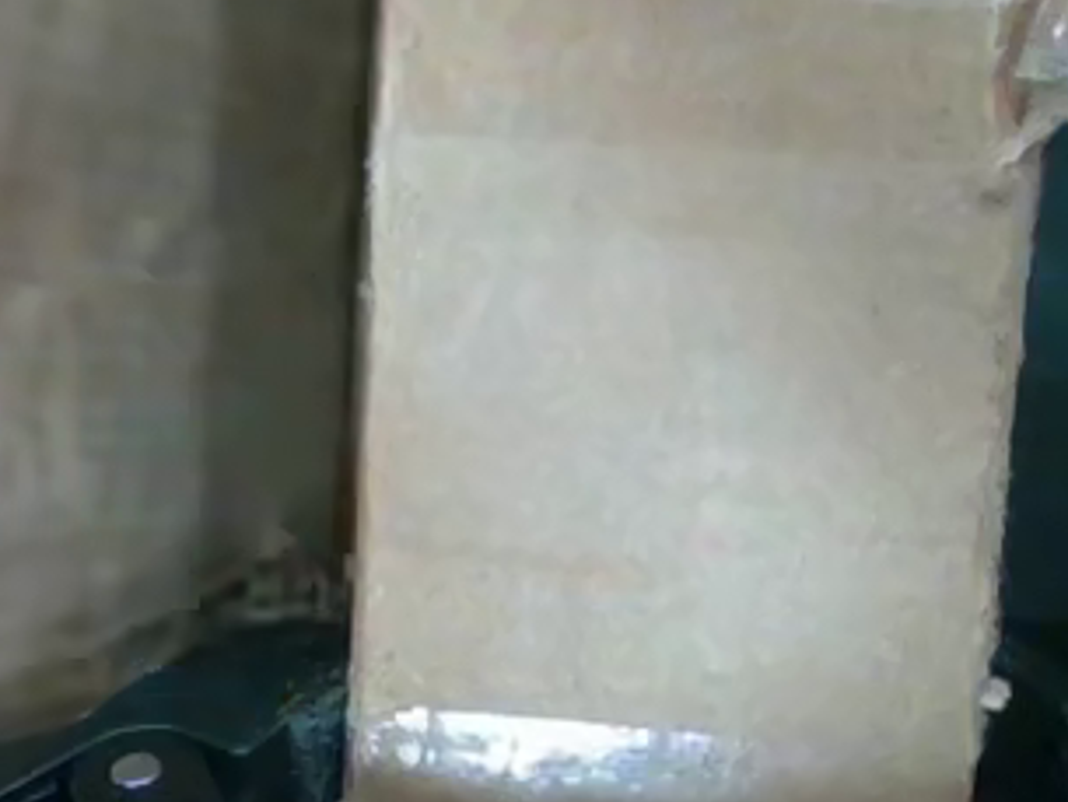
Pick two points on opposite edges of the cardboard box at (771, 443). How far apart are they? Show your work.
Physical size ≈ 5.4 cm
Opposite edges: (364, 419), (1004, 458)
Size in the image = sqrt((1004 - 364)^2 + (458 - 419)^2) = 641 px
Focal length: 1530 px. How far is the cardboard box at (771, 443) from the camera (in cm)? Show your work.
Depth = focal length * physical size / size in the image = 1530 * 5.4 / 641 = 12.9 cm
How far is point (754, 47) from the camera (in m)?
0.125
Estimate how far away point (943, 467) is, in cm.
12.9
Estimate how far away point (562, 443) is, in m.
0.130
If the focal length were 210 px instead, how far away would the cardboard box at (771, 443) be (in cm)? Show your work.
Depth = focal length * physical size / size in the image = 210 * 5.4 / 641 = 1.8 cm
